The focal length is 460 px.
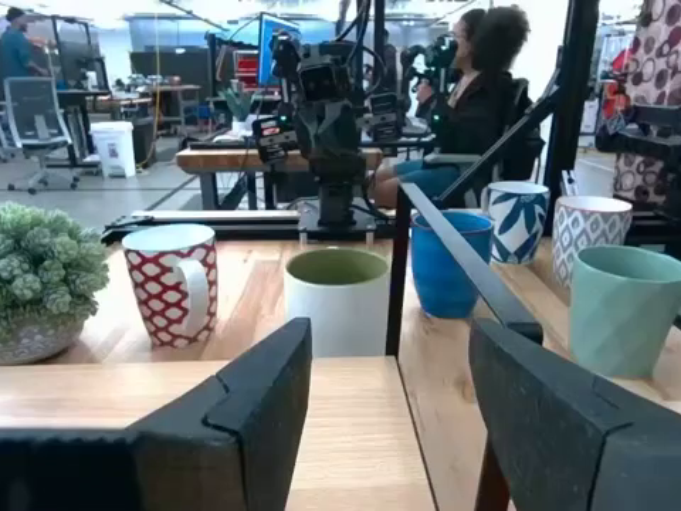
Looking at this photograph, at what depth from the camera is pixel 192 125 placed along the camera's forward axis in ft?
16.067

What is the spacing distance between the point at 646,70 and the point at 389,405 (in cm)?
296.9

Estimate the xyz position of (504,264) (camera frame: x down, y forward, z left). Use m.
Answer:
(0.013, 0.644, -0.232)

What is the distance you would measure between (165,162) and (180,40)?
51.88 inches

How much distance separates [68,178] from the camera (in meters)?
4.660

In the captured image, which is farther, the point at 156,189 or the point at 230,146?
the point at 156,189

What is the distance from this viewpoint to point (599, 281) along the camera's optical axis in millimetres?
373

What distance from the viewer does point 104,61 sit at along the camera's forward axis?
4.518 m

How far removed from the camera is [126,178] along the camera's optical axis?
4710 millimetres

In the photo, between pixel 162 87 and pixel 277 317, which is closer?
pixel 277 317

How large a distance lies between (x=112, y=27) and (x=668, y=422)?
17.731 feet

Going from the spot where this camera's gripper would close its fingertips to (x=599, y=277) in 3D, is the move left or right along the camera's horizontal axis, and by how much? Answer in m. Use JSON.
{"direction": "right", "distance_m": 0.201}

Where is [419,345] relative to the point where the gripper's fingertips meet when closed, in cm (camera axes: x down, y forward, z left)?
(6.9, 34.3, -6.5)

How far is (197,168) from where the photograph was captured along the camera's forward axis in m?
1.799

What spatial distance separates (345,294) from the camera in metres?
0.370

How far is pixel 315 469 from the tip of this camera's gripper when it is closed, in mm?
171

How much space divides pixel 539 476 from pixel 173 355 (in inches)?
16.45

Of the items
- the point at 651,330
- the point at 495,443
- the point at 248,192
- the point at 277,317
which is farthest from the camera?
the point at 248,192

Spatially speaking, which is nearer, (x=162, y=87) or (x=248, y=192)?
(x=248, y=192)

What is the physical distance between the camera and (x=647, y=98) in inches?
97.79

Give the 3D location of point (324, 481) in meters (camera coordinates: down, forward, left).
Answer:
(0.119, 0.240, 0.008)

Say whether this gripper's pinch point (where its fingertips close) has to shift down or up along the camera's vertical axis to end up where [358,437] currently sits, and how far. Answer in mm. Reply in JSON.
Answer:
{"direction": "down", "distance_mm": 88}

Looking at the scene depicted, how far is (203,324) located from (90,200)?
12.942 feet

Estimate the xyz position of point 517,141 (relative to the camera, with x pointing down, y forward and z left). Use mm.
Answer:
(-179, 714, -278)

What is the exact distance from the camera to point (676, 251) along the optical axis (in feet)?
2.501

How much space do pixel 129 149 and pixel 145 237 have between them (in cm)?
480.4

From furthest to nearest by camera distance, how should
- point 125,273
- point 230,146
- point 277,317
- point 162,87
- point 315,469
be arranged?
point 162,87 > point 230,146 > point 125,273 > point 277,317 > point 315,469
